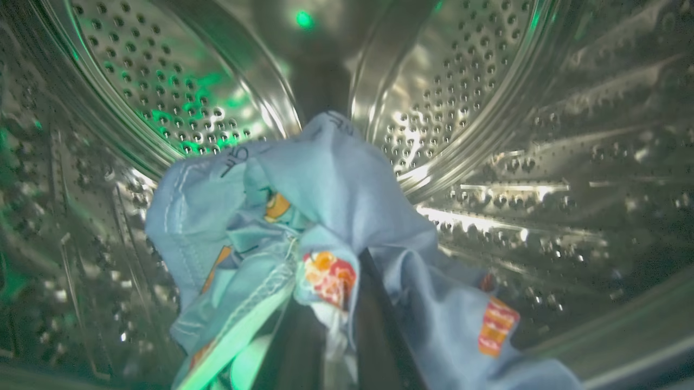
- Estimate the distance between the camera and the point at (x=586, y=51). In centimetres, please. No need to be exact. Answer in JSON.
- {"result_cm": 24}
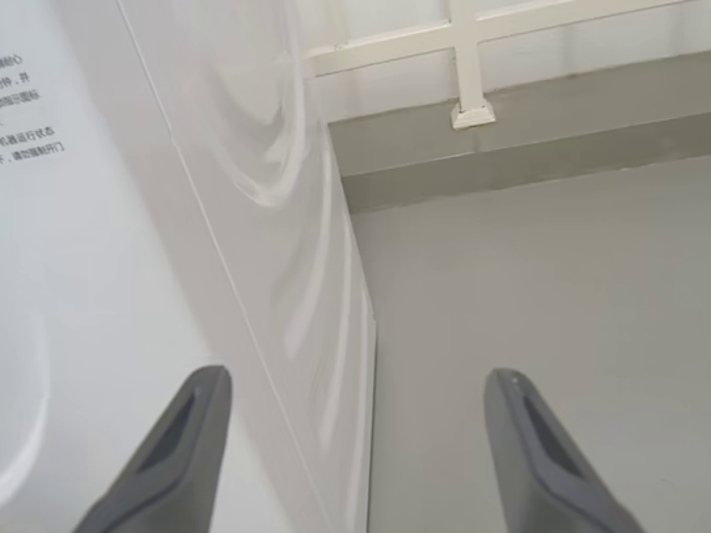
- Estimate the distance between the camera and the point at (x=567, y=356). In centimetres, please. No need to be exact. Answer in JSON.
- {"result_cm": 74}
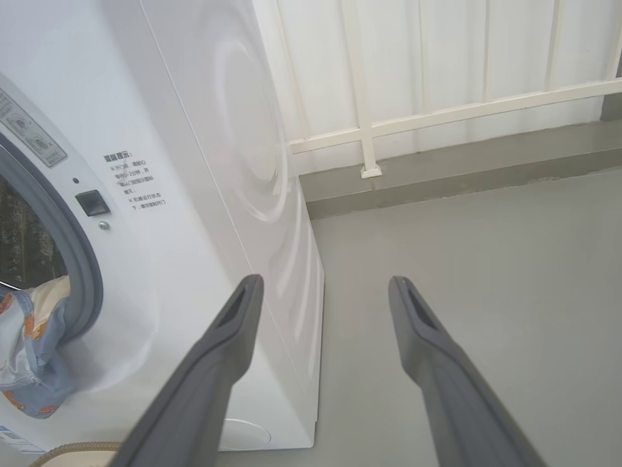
- Estimate the distance between the camera and the point at (x=218, y=178). In centimetres, please. No need to be exact. Answer in JSON.
- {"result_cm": 31}
